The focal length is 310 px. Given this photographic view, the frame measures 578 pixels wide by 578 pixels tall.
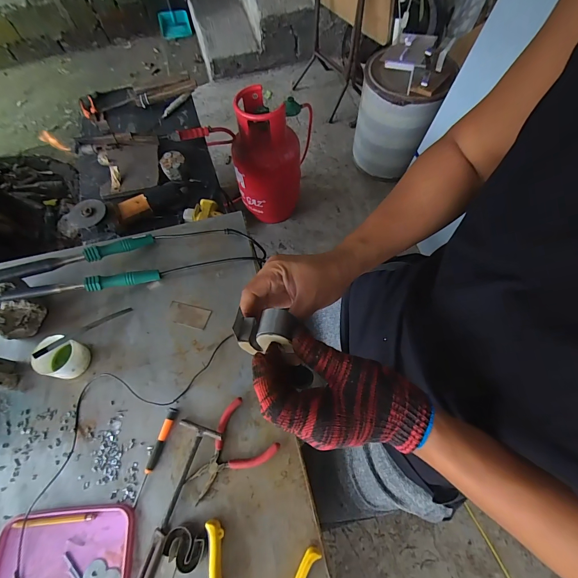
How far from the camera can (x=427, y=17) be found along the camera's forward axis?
187.6cm

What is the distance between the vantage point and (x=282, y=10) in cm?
201.2

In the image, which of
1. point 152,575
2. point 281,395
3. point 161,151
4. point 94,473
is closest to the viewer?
point 281,395

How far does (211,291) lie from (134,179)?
0.57m

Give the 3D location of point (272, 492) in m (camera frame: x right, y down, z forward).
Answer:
(-0.024, 0.303, 0.458)

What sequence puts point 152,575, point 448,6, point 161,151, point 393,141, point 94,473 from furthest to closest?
point 448,6 → point 393,141 → point 161,151 → point 94,473 → point 152,575

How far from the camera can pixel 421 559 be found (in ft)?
3.29

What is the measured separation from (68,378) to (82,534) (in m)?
0.23

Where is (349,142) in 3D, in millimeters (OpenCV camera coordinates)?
(368, -886, 1899)

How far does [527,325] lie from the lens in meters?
0.25

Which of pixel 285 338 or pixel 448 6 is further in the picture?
pixel 448 6

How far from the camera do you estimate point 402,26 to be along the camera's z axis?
62.49 inches

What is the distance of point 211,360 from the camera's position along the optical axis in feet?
1.79

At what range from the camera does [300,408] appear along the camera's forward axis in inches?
9.56

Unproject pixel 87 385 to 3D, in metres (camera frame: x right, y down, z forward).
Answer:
(-0.347, 0.167, 0.534)

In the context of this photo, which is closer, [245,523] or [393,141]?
[245,523]

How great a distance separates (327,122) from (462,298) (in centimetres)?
198.5

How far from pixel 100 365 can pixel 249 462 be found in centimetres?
31.1

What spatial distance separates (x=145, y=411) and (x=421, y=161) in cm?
56.0

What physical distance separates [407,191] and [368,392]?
255 mm

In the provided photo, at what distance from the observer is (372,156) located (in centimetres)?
160.7

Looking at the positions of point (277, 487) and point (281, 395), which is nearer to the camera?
point (281, 395)

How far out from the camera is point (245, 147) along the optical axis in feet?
4.18
